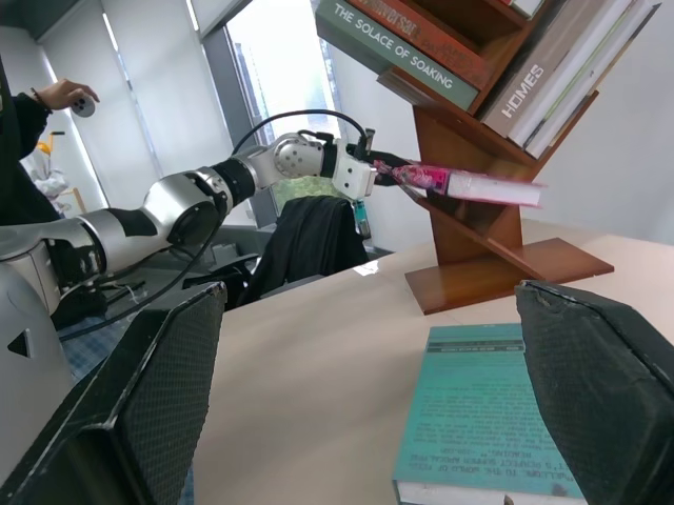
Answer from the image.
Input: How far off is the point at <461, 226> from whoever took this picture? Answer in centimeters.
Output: Approximately 61.7 centimeters
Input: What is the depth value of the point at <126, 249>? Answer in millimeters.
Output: Approximately 419 millimeters
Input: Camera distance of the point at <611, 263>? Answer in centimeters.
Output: Approximately 61.7 centimeters
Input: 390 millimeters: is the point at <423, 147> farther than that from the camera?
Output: Yes
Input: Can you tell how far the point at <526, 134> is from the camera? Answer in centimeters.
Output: Approximately 55.2 centimeters
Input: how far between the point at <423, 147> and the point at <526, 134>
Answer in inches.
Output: Approximately 6.4 inches
